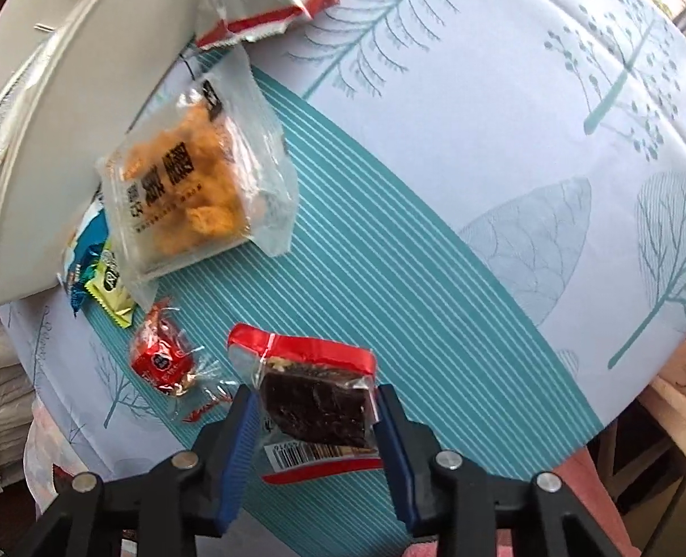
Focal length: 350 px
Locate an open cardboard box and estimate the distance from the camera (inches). I can't tell, because I don't see any open cardboard box.
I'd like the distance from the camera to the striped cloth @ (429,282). 6.0 in
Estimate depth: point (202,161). 5.1 in
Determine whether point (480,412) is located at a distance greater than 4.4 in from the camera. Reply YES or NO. YES
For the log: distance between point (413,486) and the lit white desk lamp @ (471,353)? I don't see any lit white desk lamp in this image.
